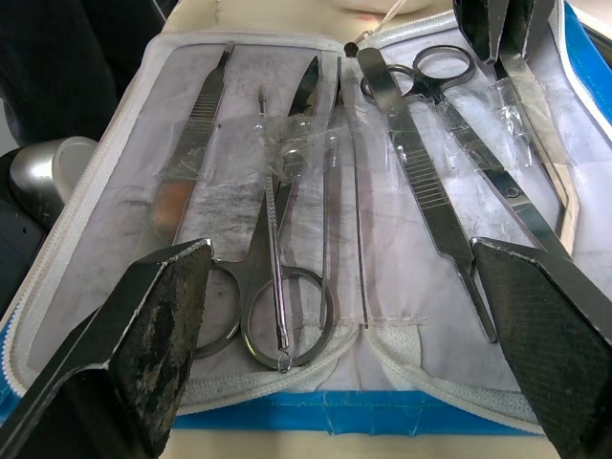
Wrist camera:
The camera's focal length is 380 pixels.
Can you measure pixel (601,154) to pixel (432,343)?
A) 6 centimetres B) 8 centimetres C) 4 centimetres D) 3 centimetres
B
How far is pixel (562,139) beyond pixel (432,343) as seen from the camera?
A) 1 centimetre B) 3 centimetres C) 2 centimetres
B
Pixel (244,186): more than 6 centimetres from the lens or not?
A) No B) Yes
B
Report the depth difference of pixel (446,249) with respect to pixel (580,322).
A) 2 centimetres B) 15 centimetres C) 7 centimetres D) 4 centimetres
D
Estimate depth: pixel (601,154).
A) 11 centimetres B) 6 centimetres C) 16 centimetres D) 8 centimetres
A
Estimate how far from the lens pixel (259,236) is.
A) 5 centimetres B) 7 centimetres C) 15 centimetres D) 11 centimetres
D
